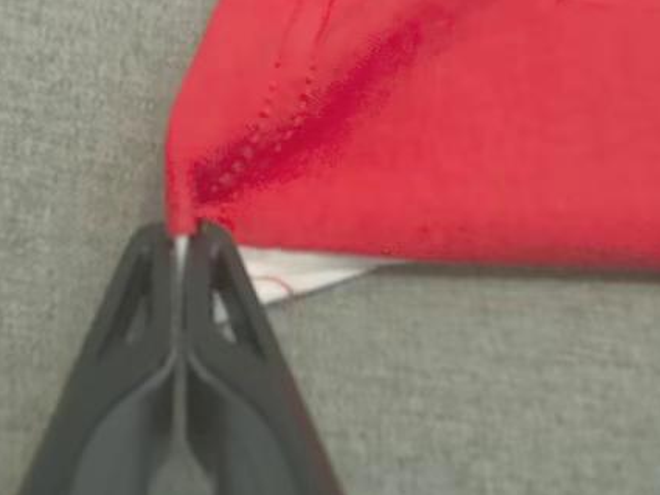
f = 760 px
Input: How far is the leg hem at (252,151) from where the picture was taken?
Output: about 116mm
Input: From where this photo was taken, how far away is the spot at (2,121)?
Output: about 104mm
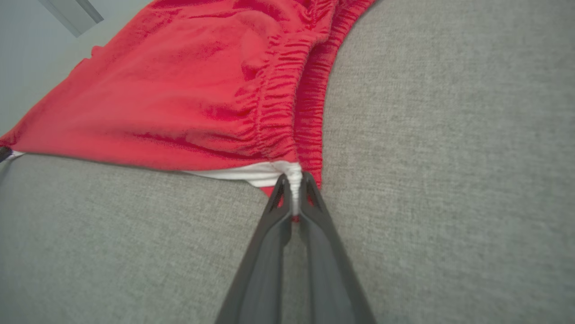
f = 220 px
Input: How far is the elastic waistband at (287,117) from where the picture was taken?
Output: about 108mm
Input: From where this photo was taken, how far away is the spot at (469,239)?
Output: about 78mm
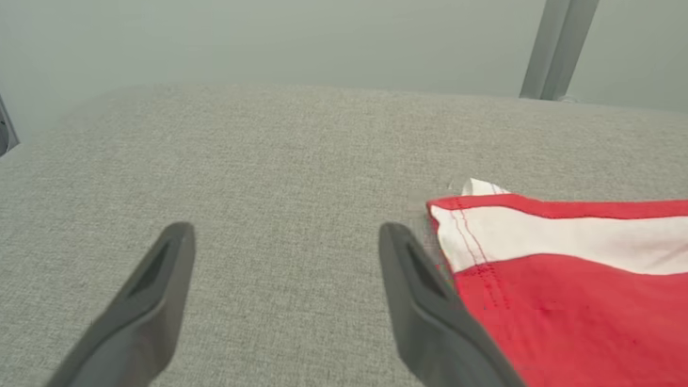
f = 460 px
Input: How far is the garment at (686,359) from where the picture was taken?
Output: about 194mm
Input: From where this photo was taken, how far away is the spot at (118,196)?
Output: about 284mm
